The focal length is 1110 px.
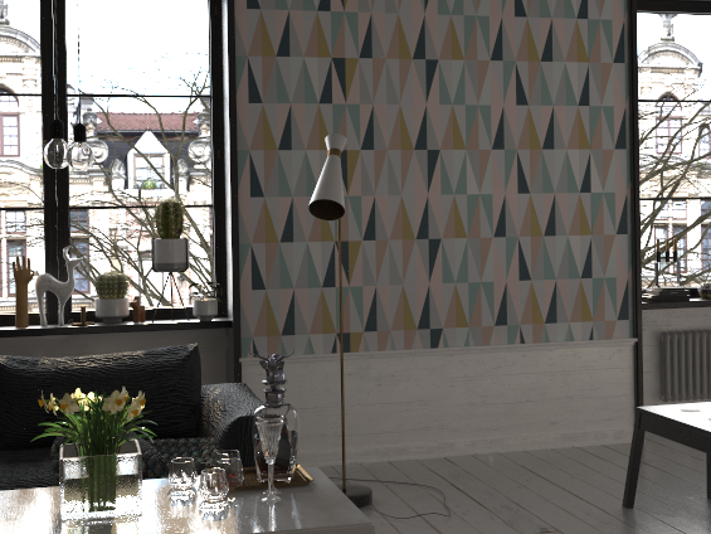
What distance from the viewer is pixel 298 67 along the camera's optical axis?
5.87 metres

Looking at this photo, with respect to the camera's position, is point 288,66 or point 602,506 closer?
point 602,506

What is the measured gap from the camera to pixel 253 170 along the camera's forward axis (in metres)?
5.84

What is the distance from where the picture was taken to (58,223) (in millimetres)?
5802

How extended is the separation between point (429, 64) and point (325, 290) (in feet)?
4.45

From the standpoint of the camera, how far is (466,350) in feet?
20.2

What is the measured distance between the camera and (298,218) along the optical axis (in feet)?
19.4

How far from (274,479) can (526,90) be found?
341cm

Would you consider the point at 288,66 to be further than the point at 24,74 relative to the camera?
No

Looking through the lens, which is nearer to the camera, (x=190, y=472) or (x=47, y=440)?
(x=190, y=472)

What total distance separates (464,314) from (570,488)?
3.92 feet

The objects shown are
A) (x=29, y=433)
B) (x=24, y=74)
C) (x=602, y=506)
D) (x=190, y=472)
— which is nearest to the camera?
(x=190, y=472)

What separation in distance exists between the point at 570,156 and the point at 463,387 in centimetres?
143

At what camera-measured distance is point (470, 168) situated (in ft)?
20.1

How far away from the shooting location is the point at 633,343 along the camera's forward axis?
639 centimetres

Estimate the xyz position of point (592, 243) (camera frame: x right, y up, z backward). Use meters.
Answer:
(1.35, 0.13, -6.33)

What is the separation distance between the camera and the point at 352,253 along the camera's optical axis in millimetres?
5988

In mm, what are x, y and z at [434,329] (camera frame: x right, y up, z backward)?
(435, -340, -6116)

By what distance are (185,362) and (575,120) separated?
110 inches

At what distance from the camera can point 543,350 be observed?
6.27 m

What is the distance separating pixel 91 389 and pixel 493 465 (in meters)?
2.31

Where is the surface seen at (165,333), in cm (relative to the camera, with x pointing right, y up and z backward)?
(-103, -36, -604)

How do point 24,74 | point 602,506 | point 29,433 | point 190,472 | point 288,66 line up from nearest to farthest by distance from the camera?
point 190,472 → point 29,433 → point 602,506 → point 288,66 → point 24,74
